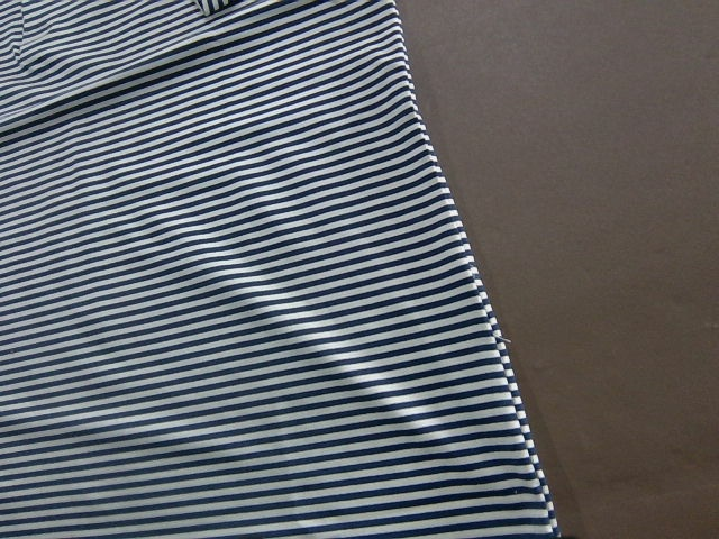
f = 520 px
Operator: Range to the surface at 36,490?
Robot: About 29.3 cm.
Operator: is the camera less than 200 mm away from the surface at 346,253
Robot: Nope.
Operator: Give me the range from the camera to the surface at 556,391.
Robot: About 23.5 cm.
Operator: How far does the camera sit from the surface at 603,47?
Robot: About 26.1 cm.
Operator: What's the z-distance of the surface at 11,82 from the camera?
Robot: About 36.0 cm.
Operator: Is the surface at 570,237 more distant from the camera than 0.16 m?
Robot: Yep.
